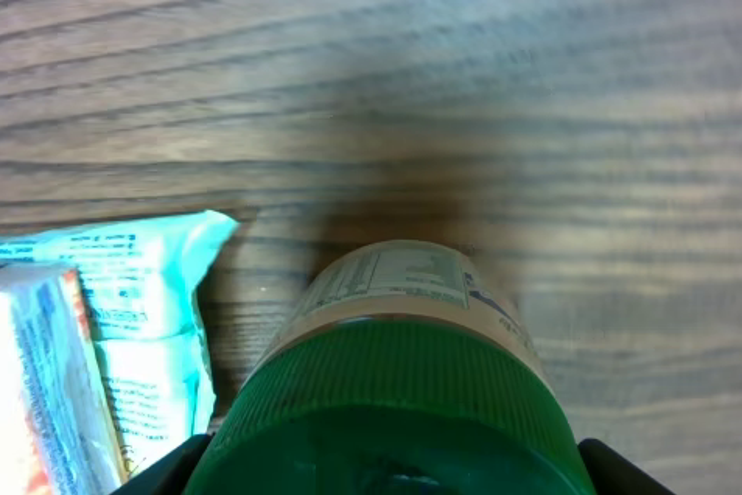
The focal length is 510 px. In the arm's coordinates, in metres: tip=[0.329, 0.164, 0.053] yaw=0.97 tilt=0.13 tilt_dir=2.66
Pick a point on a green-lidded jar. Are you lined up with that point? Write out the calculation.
Green-lidded jar: pixel (394, 453)
Spot straight below the gripper: (405, 336)
Error right in the picture ≈ -0.001 m
Error up in the picture ≈ 0.020 m (measured parallel to the ground, though from here the point appears below the landing spot)
Picture right, in the arm's axes = (cos(yaw), sin(yaw)) = (cos(0.97), sin(0.97)) = (0.565, 0.825)
Picture up, in the arm's axes = (-sin(yaw), cos(yaw)) = (-0.825, 0.565)
Move = error right · picture right + error up · picture up = -0.001 · (0.565, 0.825) + 0.020 · (-0.825, 0.565) = (-0.017, 0.010) m
Target = tip + move = (0.329, 0.164) + (-0.017, 0.010) = (0.312, 0.174) m
Length of the move = √((-0.017)² + 0.010²) = 0.01972 m
Lined up (within 0.02 m)? 0.01972 < 0.02, so yes
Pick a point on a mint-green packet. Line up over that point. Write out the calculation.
Mint-green packet: pixel (142, 259)
Spot straight below the gripper: (405, 336)
Error right in the picture ≈ -0.064 m
Error up in the picture ≈ 0.029 m
Picture right, in the arm's axes = (cos(yaw), sin(yaw)) = (cos(0.97), sin(0.97)) = (0.565, 0.825)
Picture up, in the arm's axes = (-sin(yaw), cos(yaw)) = (-0.825, 0.565)
Move = error right · picture right + error up · picture up = -0.064 · (0.565, 0.825) + 0.029 · (-0.825, 0.565) = (-0.060, -0.036) m
Target = tip + move = (0.329, 0.164) + (-0.060, -0.036) = (0.269, 0.128) m
Length of the move = √((-0.060)² + (-0.036)²) = 0.070 m
Already lined up (within 0.02 m)? 0.070 ≥ 0.02, so no
